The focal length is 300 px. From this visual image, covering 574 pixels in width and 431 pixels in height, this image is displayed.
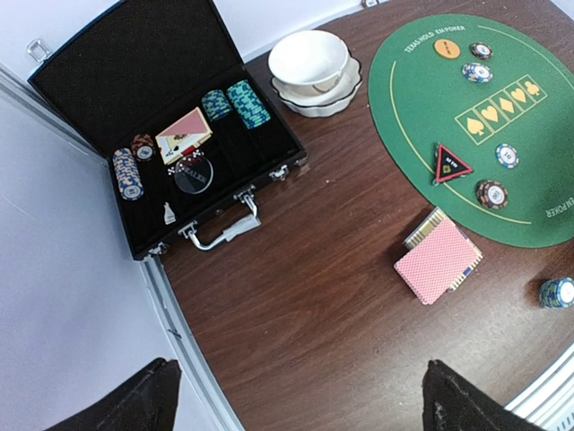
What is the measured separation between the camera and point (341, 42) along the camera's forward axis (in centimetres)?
38.8

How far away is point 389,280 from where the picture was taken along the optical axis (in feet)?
1.216

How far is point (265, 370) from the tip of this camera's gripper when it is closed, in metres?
0.311

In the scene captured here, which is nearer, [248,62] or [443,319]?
[443,319]

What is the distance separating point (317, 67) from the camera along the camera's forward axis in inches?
16.13

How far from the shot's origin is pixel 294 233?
0.408 metres

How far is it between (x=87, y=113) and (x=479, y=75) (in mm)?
649

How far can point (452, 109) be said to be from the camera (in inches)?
16.18

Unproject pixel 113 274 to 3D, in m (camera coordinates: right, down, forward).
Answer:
(-0.269, 0.073, 0.390)

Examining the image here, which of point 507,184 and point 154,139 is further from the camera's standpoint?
point 154,139

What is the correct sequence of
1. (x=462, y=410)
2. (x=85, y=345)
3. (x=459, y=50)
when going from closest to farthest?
1. (x=462, y=410)
2. (x=85, y=345)
3. (x=459, y=50)

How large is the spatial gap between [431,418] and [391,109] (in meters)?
0.438

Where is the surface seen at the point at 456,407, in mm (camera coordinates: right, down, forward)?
(47, 53, 68)

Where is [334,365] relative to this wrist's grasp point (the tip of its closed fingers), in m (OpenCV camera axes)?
(0.049, 0.127, 0.263)

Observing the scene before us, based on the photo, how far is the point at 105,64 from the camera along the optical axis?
13.66 inches

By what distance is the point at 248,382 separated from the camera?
0.367 meters

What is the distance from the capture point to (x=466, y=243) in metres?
0.330

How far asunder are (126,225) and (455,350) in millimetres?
506

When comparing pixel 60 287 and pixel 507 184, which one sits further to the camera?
pixel 507 184

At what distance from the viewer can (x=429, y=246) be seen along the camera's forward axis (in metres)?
0.338

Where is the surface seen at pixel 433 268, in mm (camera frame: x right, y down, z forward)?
(166, 52, 332)

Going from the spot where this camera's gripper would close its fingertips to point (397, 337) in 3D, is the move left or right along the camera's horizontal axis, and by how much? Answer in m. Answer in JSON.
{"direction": "right", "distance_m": 0.130}

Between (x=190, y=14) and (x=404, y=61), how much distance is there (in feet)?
1.170

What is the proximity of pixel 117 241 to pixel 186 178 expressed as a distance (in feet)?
0.533

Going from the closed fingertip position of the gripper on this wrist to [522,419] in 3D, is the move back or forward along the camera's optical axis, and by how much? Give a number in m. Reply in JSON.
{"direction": "back", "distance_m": 0.044}

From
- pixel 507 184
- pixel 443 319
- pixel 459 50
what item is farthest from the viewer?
pixel 459 50

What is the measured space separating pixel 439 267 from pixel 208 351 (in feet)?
1.068
